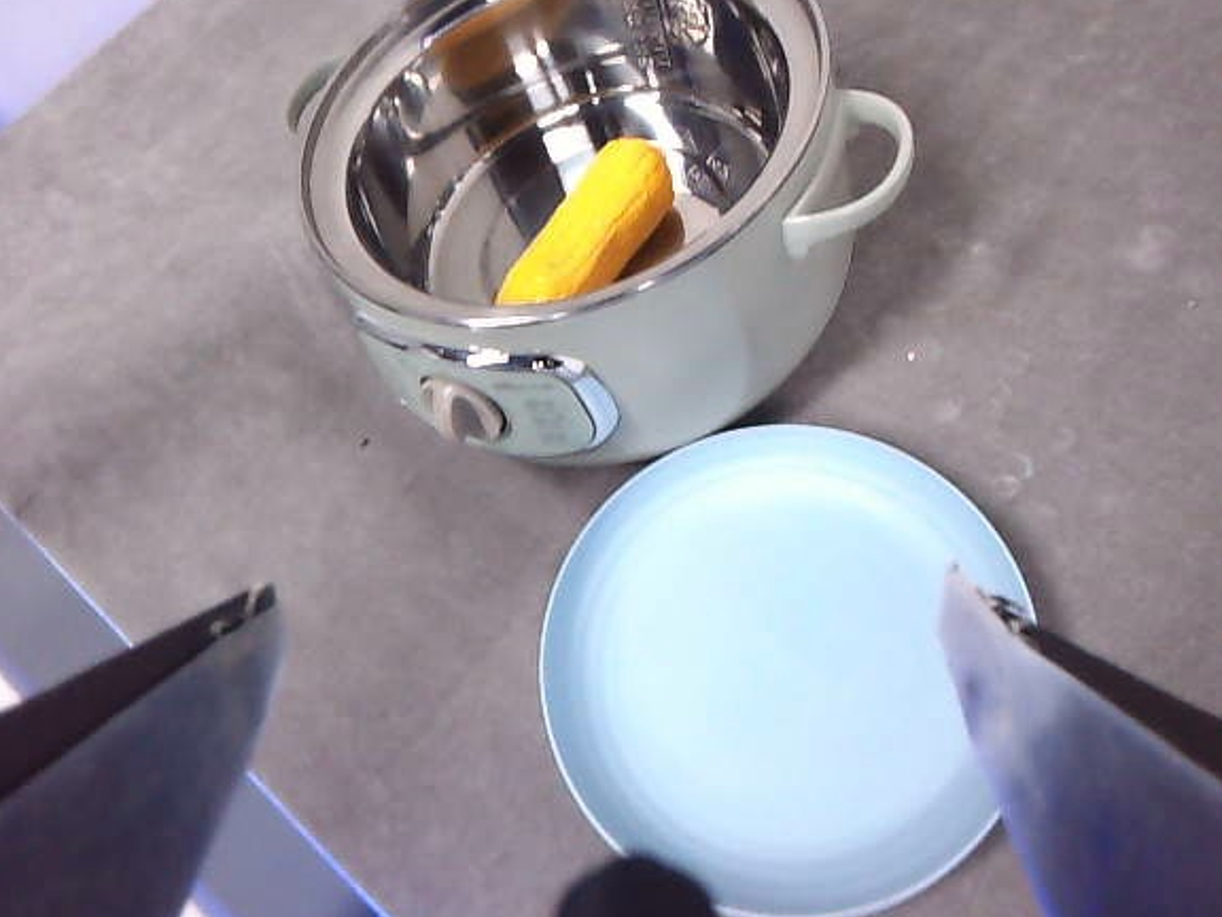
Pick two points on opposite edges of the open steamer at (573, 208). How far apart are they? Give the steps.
True size ≈ 23.5 cm
Edge pixels: (376, 361), (822, 16)
Apparent size = √((822 - 376)² + (361 - 16)²) = 564 px
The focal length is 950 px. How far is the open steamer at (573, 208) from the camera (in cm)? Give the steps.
Distance from the camera = focal length × true size / apparent size = 950 × 23.5 / 564 = 39.6 cm
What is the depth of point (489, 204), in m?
0.514
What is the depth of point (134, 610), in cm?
50.2
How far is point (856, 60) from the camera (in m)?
0.569
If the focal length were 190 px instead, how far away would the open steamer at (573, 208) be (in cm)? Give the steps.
Distance from the camera = focal length × true size / apparent size = 190 × 23.5 / 564 = 7.9 cm
